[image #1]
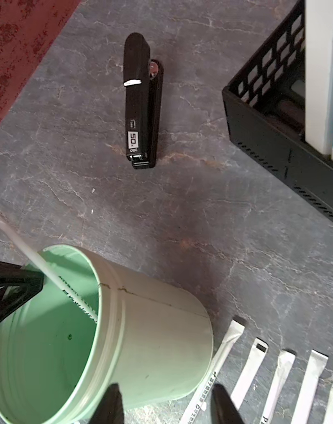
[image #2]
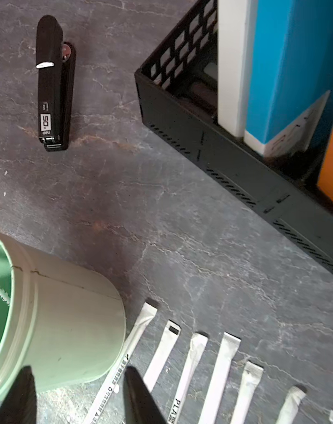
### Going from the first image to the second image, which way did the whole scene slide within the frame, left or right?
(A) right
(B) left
(B) left

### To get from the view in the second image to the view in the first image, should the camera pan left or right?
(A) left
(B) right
(A) left

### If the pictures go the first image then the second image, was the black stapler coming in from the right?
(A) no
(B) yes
(B) yes

